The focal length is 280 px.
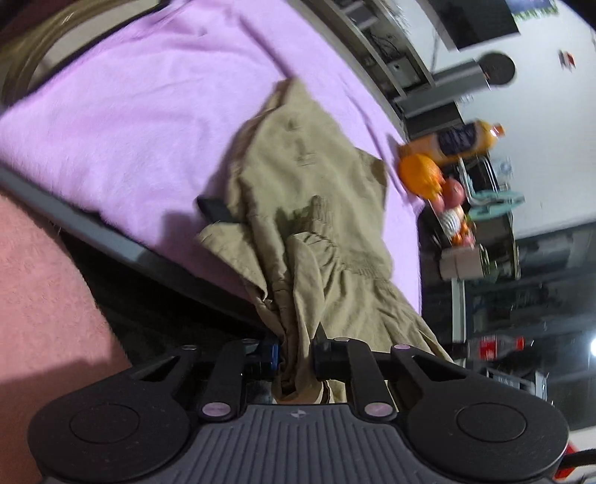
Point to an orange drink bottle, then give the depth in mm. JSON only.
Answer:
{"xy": [457, 139], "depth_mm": 522}

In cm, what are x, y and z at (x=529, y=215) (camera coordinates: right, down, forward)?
(260.5, -54.1, 229.0)

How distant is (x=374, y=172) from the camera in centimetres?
40.3

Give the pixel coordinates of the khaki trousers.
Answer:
[316, 209]

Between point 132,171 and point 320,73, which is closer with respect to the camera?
point 132,171

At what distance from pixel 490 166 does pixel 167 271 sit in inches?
108.93

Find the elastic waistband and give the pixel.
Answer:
(357, 261)

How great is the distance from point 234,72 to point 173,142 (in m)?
0.14

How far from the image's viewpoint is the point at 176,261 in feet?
0.60

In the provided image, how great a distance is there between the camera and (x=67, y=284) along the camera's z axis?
12.4 centimetres

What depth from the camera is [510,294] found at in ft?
8.08

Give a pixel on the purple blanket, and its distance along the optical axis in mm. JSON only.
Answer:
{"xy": [142, 122], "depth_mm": 171}

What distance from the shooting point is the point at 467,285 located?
8.597 feet

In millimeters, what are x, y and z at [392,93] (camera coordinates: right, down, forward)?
(833, -1511, 2034)

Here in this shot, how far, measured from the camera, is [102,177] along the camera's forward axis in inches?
5.73

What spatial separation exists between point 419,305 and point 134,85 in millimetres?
576

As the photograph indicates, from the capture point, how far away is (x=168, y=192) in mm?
184

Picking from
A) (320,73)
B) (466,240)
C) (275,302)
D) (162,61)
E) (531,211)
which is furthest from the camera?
(531,211)

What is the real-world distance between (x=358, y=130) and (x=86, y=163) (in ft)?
1.49

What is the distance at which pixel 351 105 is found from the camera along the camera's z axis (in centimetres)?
47.3

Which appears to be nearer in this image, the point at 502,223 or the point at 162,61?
the point at 162,61
